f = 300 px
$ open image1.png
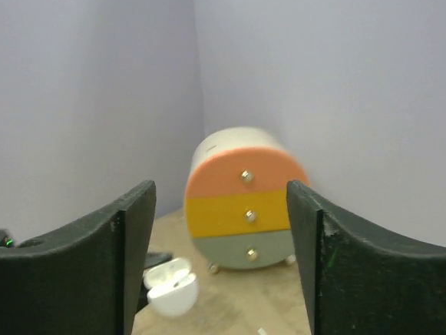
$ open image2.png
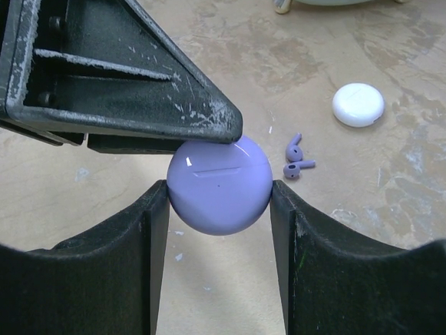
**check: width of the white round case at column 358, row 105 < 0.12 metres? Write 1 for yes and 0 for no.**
1

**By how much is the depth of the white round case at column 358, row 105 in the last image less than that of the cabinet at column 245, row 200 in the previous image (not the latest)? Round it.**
0.23 metres

